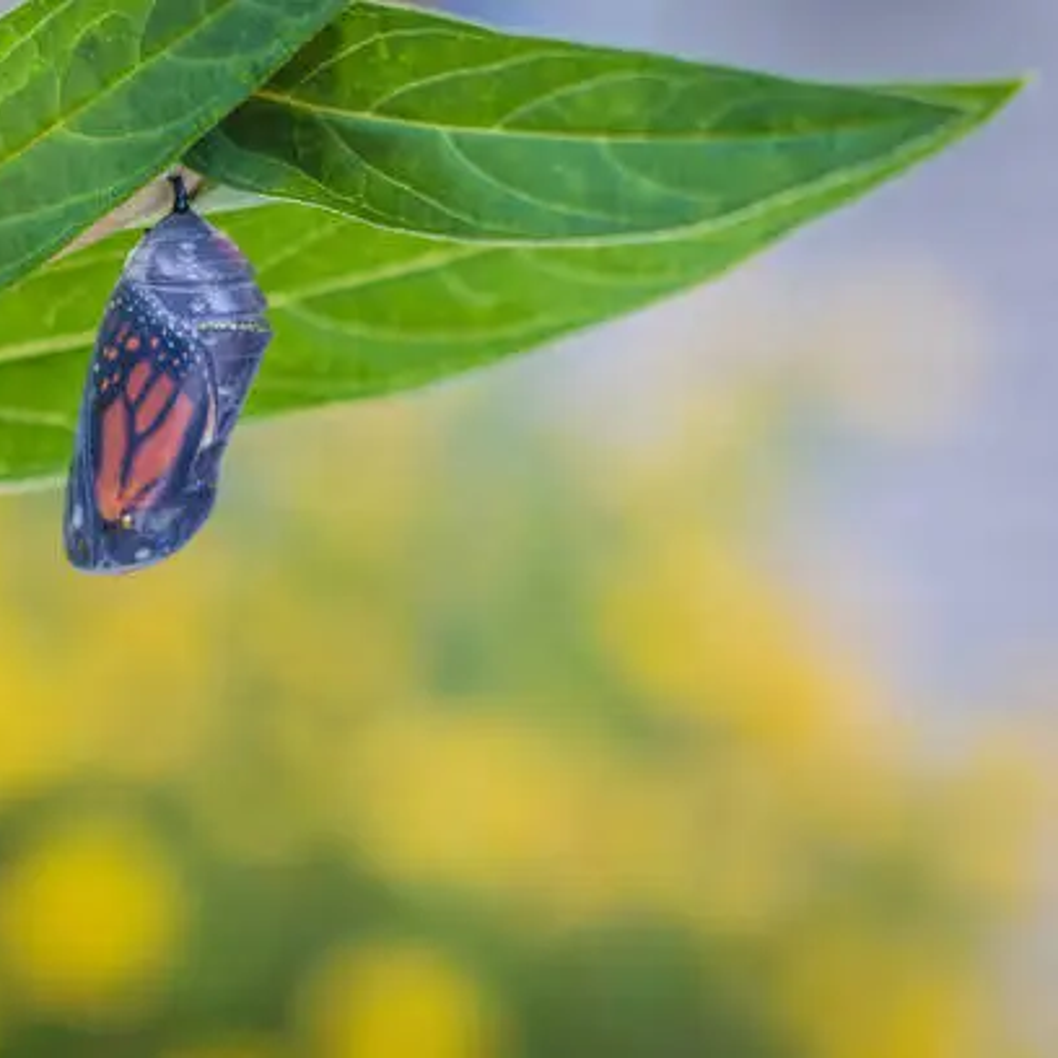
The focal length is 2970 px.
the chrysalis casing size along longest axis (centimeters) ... 2.7
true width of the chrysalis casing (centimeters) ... 1.0
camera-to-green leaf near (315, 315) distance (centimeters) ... 21.8
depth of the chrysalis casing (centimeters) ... 20.1
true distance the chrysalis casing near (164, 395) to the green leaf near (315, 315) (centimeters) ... 2.1
